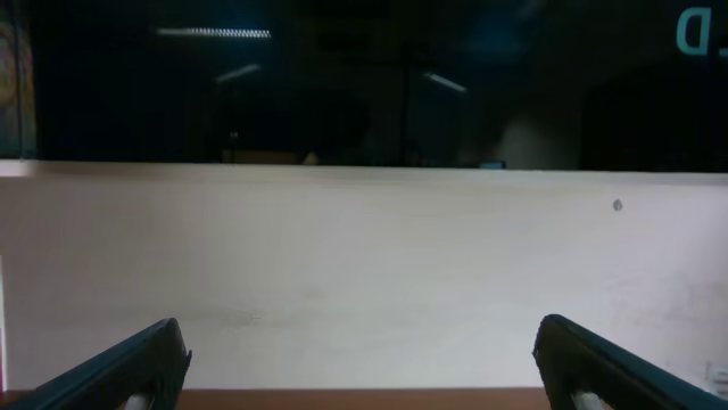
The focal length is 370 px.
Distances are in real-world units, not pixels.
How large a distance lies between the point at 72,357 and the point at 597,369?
0.81m

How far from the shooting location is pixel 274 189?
627mm

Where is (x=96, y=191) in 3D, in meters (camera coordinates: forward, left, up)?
(0.615, 0.453, 0.024)

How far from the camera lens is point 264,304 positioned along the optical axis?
636mm

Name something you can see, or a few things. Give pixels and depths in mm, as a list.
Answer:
- pale wall (364,251): 639 mm

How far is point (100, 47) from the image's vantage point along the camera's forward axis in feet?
2.06

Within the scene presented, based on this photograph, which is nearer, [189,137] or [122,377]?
[122,377]

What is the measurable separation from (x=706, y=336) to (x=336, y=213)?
28.10 inches

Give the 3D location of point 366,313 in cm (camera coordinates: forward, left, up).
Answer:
(64.5, -0.2, -18.8)

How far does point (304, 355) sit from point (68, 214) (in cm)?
46.4

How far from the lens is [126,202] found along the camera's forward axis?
617mm

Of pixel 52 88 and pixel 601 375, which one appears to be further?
pixel 52 88

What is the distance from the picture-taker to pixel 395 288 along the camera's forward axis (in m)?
0.65

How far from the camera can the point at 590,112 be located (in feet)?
2.19

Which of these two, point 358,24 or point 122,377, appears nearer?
point 122,377

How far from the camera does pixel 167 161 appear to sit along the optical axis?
2.109ft

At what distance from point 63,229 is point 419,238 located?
60.3cm

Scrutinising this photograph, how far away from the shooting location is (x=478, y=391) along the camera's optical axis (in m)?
0.65
